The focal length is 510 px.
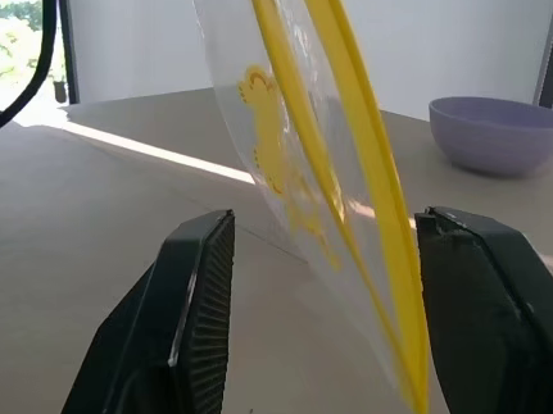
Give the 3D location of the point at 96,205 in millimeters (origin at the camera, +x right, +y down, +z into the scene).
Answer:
(-138, -1, 390)

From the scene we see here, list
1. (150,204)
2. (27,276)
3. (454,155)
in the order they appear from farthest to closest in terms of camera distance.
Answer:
(454,155), (150,204), (27,276)

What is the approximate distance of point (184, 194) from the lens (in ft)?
1.382

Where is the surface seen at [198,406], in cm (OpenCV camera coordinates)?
(-1.0, 2.6, 6.8)

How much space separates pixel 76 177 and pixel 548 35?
708mm

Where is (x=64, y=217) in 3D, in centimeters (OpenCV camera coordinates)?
(-15.4, 0.7, 37.0)

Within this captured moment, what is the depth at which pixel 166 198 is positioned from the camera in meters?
0.414

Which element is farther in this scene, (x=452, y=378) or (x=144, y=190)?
(x=144, y=190)

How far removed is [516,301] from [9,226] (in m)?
0.358

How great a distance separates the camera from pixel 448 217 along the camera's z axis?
8.7cm

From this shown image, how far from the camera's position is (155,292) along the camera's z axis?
70 mm

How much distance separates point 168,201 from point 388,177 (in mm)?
335

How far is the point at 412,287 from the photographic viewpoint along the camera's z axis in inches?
3.61

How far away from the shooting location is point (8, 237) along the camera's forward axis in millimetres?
335

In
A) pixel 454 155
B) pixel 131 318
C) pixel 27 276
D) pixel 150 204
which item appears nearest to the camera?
pixel 131 318

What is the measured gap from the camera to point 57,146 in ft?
1.709

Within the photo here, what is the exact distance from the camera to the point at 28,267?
0.990 ft

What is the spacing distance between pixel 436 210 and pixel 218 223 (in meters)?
0.040

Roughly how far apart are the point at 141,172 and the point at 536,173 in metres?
0.390

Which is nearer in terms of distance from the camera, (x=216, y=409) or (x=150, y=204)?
(x=216, y=409)

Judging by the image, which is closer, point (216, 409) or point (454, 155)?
point (216, 409)

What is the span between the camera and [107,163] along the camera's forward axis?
1.585 ft
